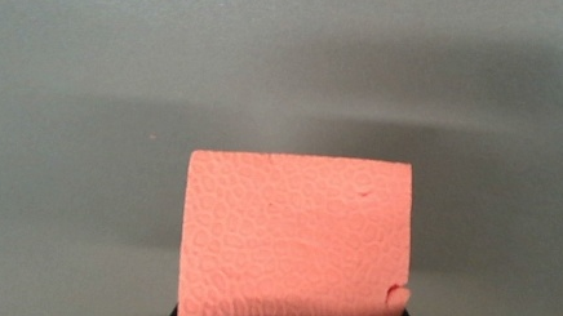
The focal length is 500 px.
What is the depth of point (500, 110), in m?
0.256
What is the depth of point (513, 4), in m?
0.244
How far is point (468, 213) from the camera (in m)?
0.270
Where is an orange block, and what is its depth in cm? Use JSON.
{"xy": [293, 293], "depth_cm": 12.2}
